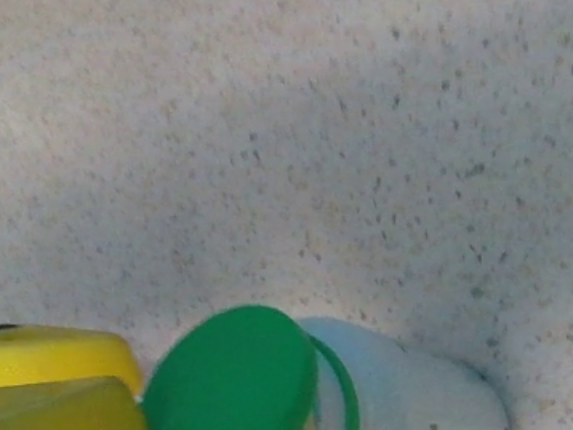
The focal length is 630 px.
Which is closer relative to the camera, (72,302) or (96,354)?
(96,354)

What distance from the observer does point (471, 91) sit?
23.8 centimetres

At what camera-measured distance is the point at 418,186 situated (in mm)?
238

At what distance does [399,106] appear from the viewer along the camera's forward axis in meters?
0.25

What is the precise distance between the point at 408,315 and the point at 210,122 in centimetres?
14.7

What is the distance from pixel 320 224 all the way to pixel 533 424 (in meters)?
0.11

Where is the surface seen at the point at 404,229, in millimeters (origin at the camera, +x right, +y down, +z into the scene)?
(44, 6, 236)

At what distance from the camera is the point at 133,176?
0.34m

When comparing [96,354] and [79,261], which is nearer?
[96,354]

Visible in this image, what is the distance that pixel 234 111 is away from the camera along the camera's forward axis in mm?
307

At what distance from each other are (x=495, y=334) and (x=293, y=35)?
0.551 ft

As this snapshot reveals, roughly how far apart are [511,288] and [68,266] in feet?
0.79

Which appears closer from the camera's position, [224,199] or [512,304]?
[512,304]

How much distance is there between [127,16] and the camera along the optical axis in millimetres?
386

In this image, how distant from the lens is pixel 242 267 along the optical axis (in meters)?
0.28

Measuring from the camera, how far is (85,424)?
10.7cm

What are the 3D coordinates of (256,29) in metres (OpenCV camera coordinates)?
(-0.015, -0.092, 0.315)

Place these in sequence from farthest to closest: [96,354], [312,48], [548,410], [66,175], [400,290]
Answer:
[66,175], [312,48], [400,290], [548,410], [96,354]

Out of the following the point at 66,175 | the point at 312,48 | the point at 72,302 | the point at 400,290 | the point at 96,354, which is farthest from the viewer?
the point at 66,175

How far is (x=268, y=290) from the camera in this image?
263 mm

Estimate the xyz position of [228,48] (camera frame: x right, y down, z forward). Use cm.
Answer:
(-3.0, -8.5, 32.4)

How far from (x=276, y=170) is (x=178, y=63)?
10.4cm

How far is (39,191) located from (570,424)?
0.32m
